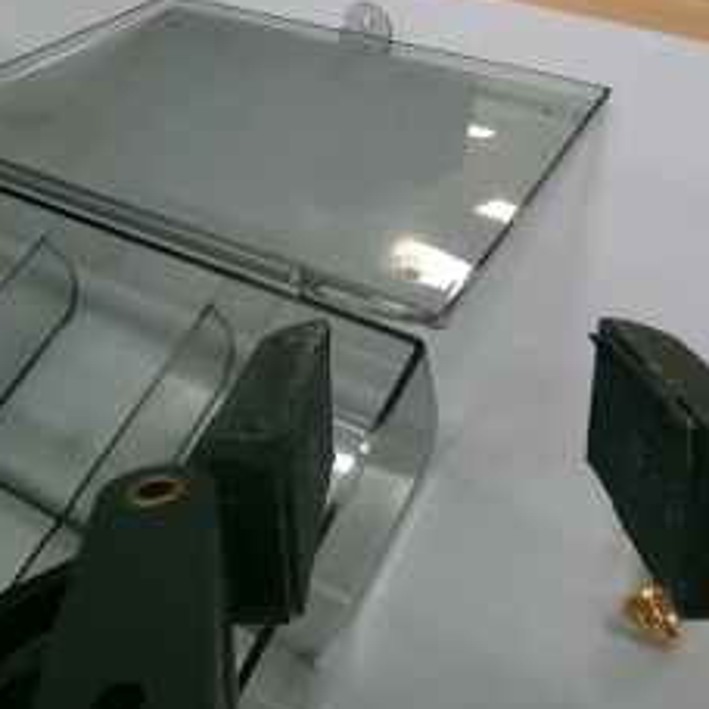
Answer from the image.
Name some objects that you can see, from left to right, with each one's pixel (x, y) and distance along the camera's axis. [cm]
- small gold metal piece: [147, 492]; 7.5 cm
- small gold metal piece: [651, 614]; 13.8 cm

